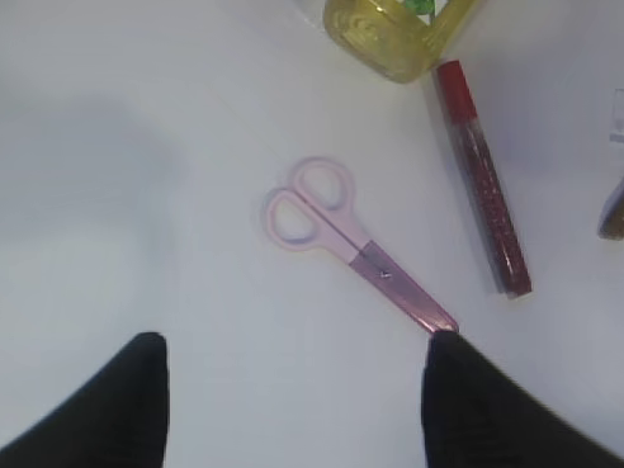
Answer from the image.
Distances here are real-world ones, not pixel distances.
the spot at pixel (105,70) to the spot at pixel (99,84) dist: 0.8cm
measured distance the spot at pixel (344,411) to the spot at pixel (221,137): 15.8cm
lens-to-spot at pixel (365,332) distance: 33.5cm
range the spot at pixel (369,81) to the spot at pixel (67,223): 17.6cm
the spot at pixel (344,411) depth from viewpoint: 33.3cm
